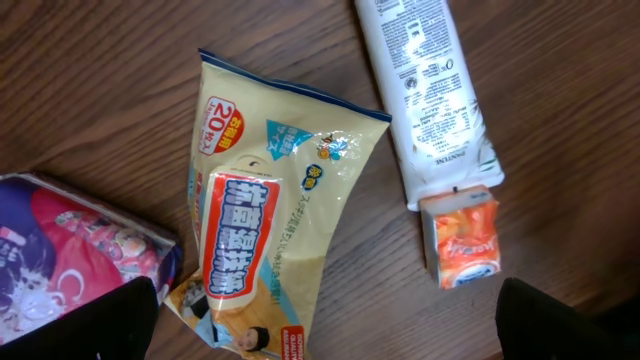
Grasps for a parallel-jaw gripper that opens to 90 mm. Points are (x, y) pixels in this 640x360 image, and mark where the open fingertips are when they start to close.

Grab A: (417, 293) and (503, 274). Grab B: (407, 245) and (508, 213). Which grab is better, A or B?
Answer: B

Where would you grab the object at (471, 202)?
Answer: [[411, 244], [505, 228]]

